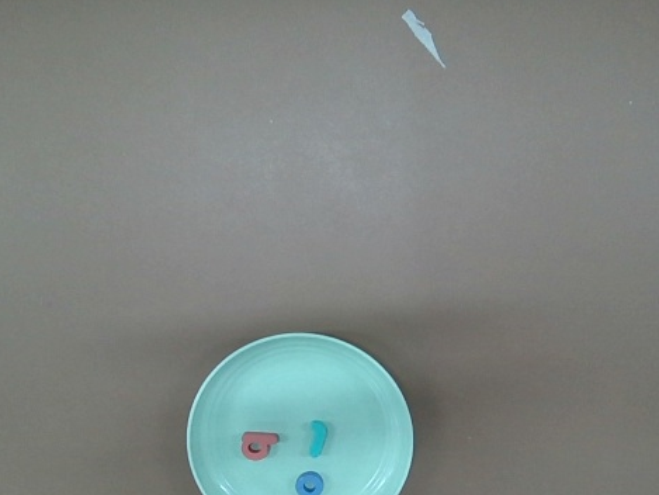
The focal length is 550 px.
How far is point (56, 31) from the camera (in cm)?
44.4
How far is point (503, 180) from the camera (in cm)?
46.2
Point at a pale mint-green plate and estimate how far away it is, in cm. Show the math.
Position in the image: (284, 381)
Opposite edges: (187, 440), (412, 440)
Size in the image = 412 − 187 = 225 px
Real size ≈ 19.6 cm
Depth = focal length × real size / size in the image = 550 × 19.6 / 225 = 47.9 cm
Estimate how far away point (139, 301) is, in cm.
48.0
